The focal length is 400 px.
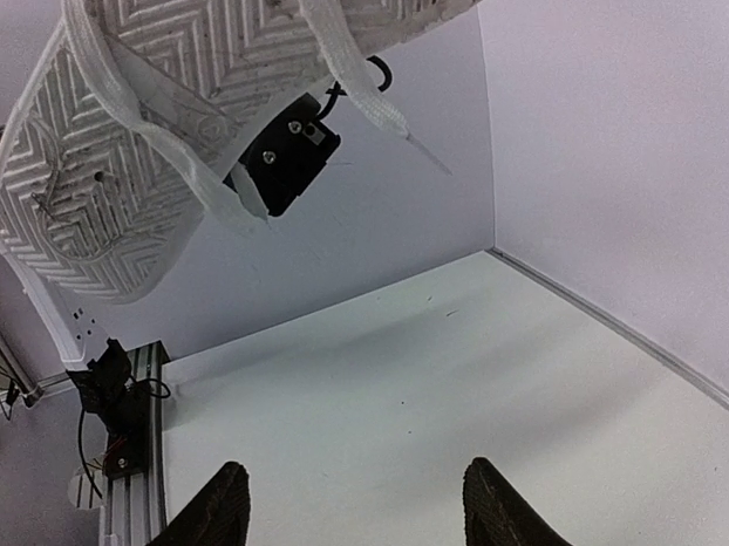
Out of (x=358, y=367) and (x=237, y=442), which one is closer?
(x=237, y=442)

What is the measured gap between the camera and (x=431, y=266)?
2.850ft

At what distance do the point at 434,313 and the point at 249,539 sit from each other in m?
0.469

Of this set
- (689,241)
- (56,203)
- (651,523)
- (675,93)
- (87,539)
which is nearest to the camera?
(56,203)

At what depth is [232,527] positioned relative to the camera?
0.078 metres

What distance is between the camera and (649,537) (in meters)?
0.281

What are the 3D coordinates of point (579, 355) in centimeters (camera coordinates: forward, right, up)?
(53.8, 32.2, -12.3)

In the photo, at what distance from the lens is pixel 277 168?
0.744 ft

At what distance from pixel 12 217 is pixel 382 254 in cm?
72.4

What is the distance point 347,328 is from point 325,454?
26.2 centimetres

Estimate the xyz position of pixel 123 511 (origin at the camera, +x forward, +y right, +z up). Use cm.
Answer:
(38.9, -30.6, -30.4)

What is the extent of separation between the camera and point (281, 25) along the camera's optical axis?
0.290ft

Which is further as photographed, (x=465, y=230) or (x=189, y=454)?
(x=465, y=230)

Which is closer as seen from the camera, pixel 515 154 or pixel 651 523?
pixel 651 523

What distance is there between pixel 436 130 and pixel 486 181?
0.177 m

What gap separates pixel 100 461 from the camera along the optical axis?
0.465m

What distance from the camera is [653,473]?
34.2 cm

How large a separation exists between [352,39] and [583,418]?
50.9 cm

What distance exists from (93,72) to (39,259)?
0.238 ft

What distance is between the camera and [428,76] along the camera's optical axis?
709mm

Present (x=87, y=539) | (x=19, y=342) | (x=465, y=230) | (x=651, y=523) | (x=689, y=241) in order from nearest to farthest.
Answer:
1. (x=651, y=523)
2. (x=87, y=539)
3. (x=689, y=241)
4. (x=19, y=342)
5. (x=465, y=230)

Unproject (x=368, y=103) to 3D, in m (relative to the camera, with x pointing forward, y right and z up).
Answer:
(0.106, 0.001, 0.047)

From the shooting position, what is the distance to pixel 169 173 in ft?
0.347
